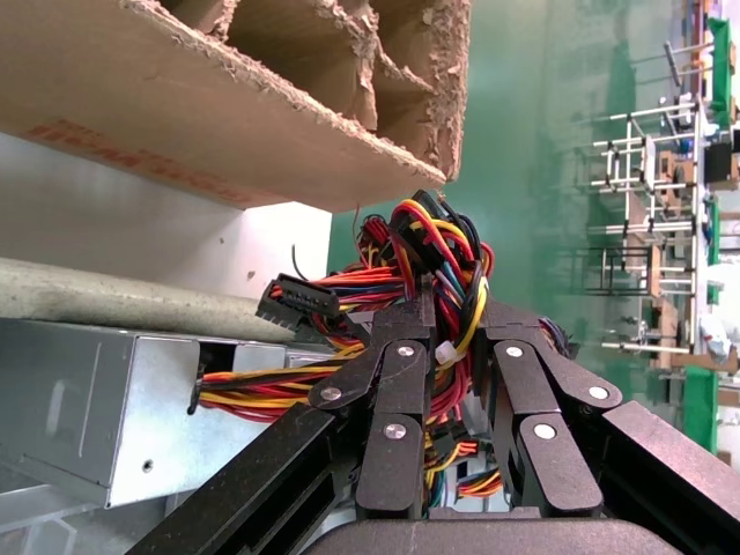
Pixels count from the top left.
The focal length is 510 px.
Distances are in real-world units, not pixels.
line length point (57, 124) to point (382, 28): 27.6 centimeters
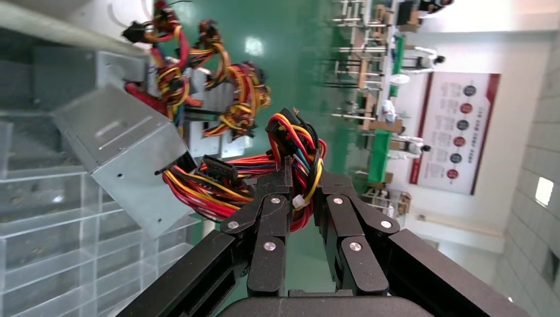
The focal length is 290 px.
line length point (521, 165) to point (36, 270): 535.4 centimeters
